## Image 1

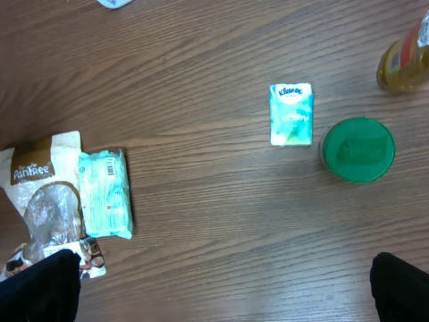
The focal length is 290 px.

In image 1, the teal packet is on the left.
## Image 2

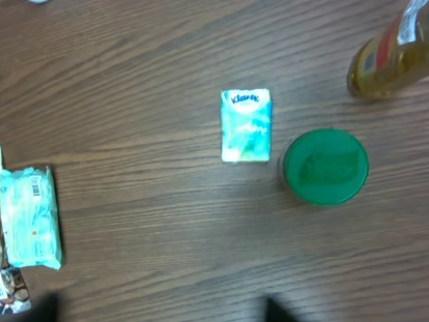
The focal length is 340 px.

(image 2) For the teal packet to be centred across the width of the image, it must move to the right.
